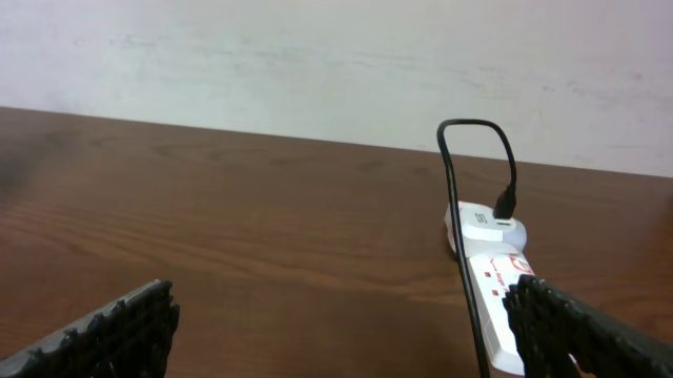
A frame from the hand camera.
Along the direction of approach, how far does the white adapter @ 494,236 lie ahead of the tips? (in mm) 200 mm.
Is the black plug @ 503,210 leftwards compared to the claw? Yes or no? No.
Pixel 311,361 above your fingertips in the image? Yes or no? No.
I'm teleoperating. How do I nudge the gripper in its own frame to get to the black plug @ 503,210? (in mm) Right by 164 mm, down by 86 mm, forward by 221 mm.
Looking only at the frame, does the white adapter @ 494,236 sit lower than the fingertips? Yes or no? No.
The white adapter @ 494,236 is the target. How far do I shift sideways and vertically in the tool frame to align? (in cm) Right by 15 cm, down by 10 cm.
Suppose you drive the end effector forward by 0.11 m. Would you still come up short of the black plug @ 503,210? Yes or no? Yes.
